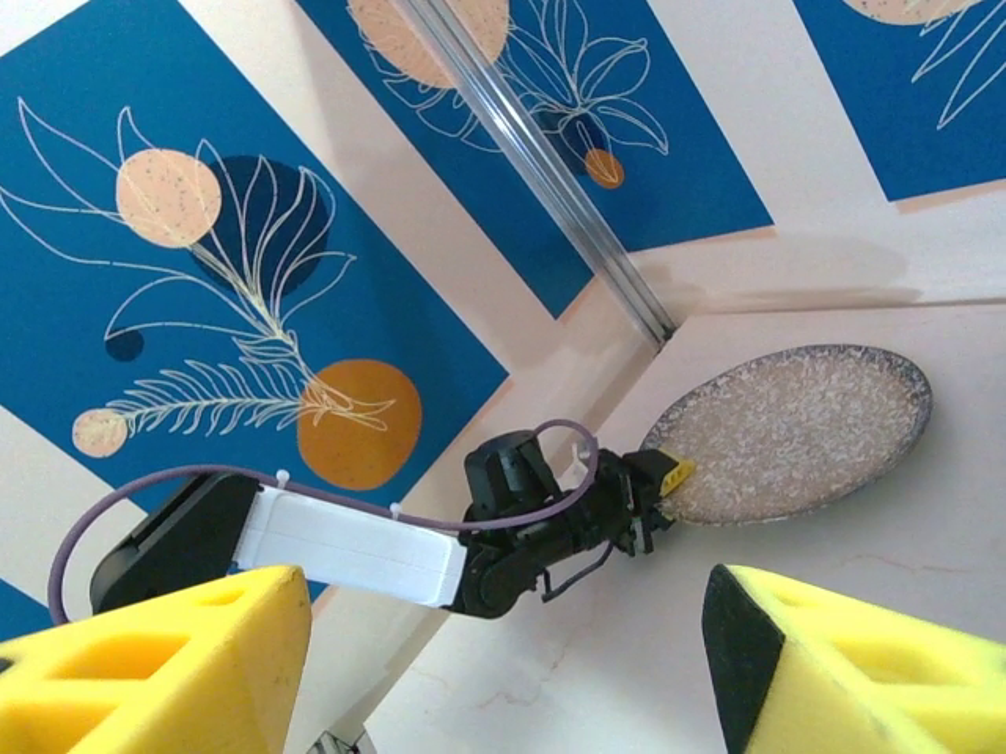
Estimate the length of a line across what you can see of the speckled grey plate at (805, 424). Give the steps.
Real size ≈ 21.6 cm
Edge pixels: (697, 463), (929, 385)
Size in pixels = √((929 - 697)² + (463 - 385)²) = 245 px
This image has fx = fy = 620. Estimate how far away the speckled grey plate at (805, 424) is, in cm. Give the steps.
Distance = focal length · real size / size in pixels = 620 · 21.6 / 245 = 54.7 cm
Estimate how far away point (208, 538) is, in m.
0.382
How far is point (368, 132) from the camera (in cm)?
75.2
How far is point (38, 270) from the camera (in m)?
0.600
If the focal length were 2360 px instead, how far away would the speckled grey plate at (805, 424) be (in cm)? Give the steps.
Distance = focal length · real size / size in pixels = 2360 · 21.6 / 245 = 208.1 cm
